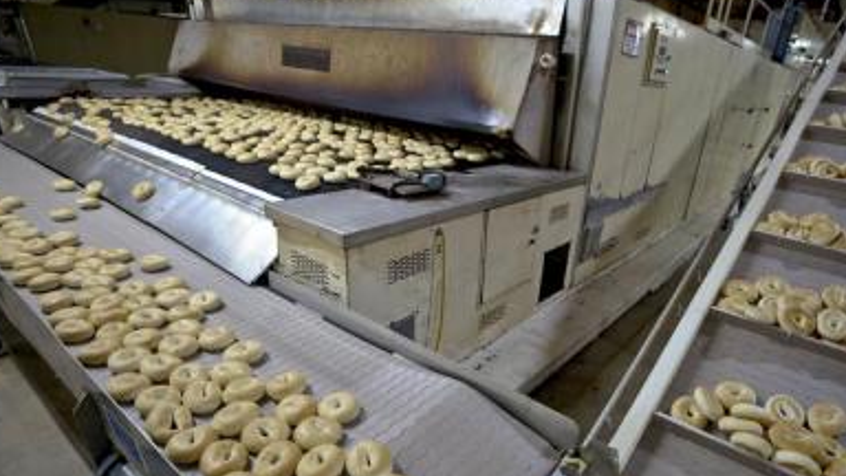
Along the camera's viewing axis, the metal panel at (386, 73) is 224.0 cm out.
